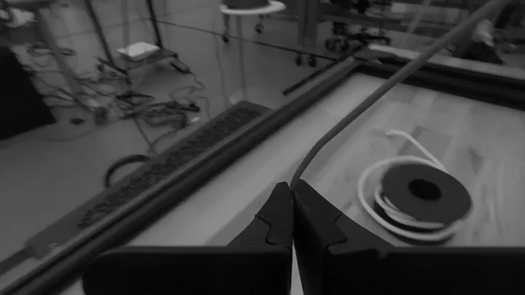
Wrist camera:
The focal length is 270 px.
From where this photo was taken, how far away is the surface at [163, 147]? 1.58 m
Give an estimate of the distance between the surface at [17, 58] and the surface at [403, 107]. 2.20 m
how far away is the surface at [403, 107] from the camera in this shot 0.39 m
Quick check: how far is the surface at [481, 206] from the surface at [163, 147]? 1.55 m
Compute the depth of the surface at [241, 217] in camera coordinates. 0.25 m
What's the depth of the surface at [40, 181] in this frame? 1.40 m
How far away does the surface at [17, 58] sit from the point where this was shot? 1.63 m
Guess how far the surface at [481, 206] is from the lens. 0.24 m
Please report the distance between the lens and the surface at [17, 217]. 1.22 m
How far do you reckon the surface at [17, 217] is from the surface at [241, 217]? 1.50 m
